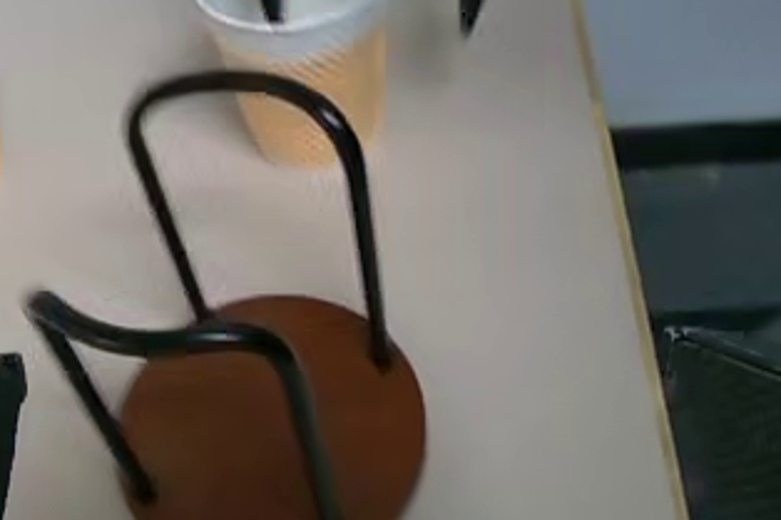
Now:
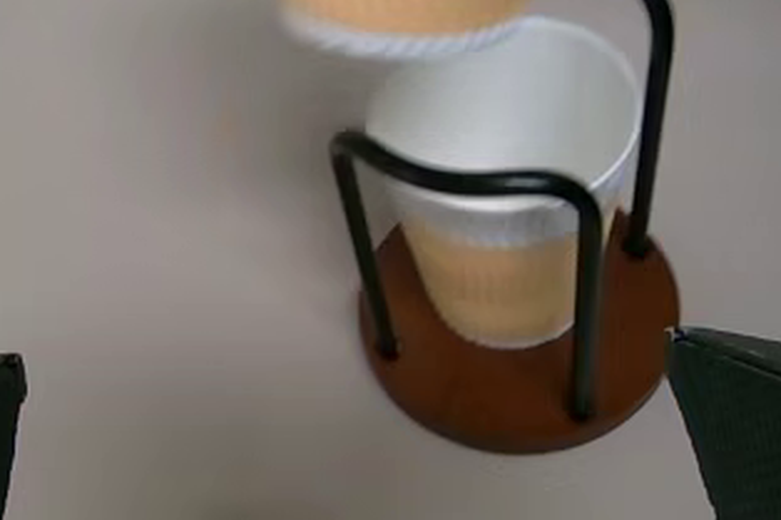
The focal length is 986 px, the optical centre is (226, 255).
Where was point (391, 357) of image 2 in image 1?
[150, 501]
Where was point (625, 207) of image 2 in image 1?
[362, 314]
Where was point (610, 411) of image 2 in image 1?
out of view
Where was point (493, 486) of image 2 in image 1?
out of view
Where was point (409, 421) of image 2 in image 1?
out of view
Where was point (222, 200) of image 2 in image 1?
out of view
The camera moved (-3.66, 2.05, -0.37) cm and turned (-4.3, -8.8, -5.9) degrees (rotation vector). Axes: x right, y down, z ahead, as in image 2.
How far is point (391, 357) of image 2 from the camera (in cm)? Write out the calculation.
Same point in image 1: (150, 501)
Lens distortion: small
Without the rotation = (150, 501) rotated by (4.3, 8.8, 5.9) degrees = (281, 422)
Parallax in x = 281 - 391 = -110 px
Pixels from centre = 281 - 226 = 55 px
Depth = (focal length * move right - pixels from centre * move ahead) / parallax = (986 * (-3.66) - 55 * (-0.37)) / (-110) = (-3608.76 - (-20.35)) / (-110) = -3588.41 / (-110) = 32.6 cm
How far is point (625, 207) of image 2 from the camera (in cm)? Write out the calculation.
Same point in image 1: (362, 314)
Lens distortion: small
Without the rotation = (362, 314) rotated by (4.3, 8.8, 5.9) degrees = (517, 263)
Parallax in x = 517 - 625 = -108 px
Pixels from centre = 517 - 226 = 291 px
Depth = (focal length * move right - pixels from centre * move ahead) / parallax = (986 * (-3.66) - 291 * (-0.37)) / (-108) = (-3608.76 - (-107.67)) / (-108) = -3501.09 / (-108) = 32.4 cm
